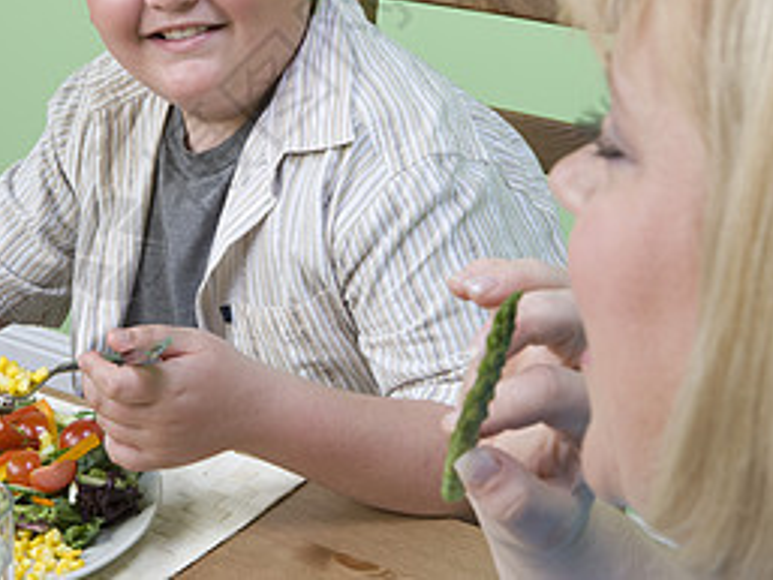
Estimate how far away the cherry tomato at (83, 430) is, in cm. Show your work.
Edge pixels: (59, 443), (102, 433)
Real span ≈ 3.5 cm
Apparent span = √((102 - 59)² + (443 - 433)²) = 44 px
Focal length ≈ 1550 px
Depth = focal length · real span / apparent span = 1550 · 3.5 / 44 = 123.3 cm
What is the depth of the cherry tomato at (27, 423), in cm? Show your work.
Edge pixels: (19, 408), (39, 446)
Real span ≈ 3.4 cm
Apparent span = √((39 - 19)² + (446 - 408)²) = 43 px
Depth = focal length · real span / apparent span = 1550 · 3.4 / 43 = 122.6 cm
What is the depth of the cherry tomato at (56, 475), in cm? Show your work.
Edge pixels: (29, 485), (77, 471)
Real span ≈ 3.6 cm
Apparent span = √((77 - 29)² + (485 - 471)²) = 50 px
Depth = focal length · real span / apparent span = 1550 · 3.6 / 50 = 111.6 cm
